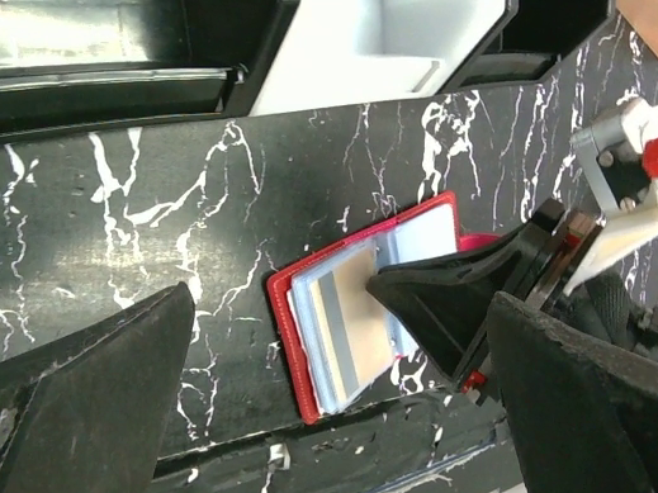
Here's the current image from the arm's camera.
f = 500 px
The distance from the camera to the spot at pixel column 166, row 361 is 12.9 cm.
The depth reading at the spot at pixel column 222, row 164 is 24.9 cm.
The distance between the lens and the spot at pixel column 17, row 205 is 20.0 cm.
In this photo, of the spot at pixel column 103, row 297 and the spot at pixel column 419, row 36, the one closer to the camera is the spot at pixel column 103, row 297.
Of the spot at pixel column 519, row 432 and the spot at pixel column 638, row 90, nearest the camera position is the spot at pixel column 519, row 432.
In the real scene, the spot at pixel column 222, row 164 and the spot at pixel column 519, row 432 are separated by 18.5 cm, point to point.
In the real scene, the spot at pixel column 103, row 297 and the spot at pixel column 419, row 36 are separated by 21.0 cm, point to point.
